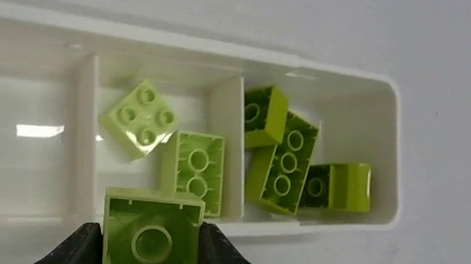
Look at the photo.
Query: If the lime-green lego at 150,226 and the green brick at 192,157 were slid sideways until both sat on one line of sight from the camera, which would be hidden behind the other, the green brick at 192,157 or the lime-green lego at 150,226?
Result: the green brick
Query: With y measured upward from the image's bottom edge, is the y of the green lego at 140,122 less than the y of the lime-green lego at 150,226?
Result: no
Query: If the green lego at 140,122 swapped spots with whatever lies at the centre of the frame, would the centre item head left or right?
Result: left
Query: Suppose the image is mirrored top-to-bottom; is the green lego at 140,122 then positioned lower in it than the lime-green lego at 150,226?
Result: yes
